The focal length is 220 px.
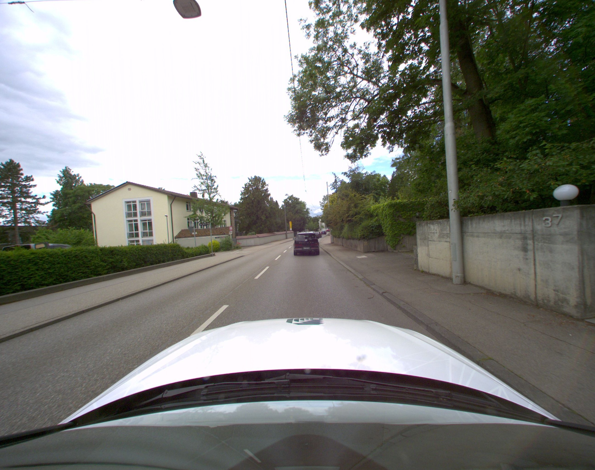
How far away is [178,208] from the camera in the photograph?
34.4 m

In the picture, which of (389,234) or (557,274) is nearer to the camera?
(557,274)

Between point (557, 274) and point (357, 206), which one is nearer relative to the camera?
point (557, 274)

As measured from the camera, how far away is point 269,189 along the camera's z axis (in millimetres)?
47649

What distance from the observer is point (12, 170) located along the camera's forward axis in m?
42.1

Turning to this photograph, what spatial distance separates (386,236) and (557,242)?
1037 cm

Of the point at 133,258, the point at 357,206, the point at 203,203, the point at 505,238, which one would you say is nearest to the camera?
the point at 505,238

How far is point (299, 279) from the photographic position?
7.49 m

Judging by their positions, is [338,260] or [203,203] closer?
[338,260]

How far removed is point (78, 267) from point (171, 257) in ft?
20.6

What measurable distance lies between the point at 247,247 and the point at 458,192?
96.3ft

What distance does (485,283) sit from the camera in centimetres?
478

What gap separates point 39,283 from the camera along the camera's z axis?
744cm

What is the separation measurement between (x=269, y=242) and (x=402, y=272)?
3700 cm

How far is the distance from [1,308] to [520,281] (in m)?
11.6

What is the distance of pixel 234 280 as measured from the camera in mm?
7680

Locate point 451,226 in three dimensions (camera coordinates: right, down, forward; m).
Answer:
(3.62, -0.16, 5.36)

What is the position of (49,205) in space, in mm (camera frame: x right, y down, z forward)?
(-53421, -6014, 47207)

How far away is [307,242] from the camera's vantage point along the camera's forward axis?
49.7 feet

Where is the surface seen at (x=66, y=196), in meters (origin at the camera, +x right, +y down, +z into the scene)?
(-56.40, -8.85, 53.30)

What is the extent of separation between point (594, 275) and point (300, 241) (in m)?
12.9

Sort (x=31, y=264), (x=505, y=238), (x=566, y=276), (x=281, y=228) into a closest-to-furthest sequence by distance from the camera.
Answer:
1. (x=566, y=276)
2. (x=505, y=238)
3. (x=31, y=264)
4. (x=281, y=228)

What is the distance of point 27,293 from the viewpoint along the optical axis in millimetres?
6633
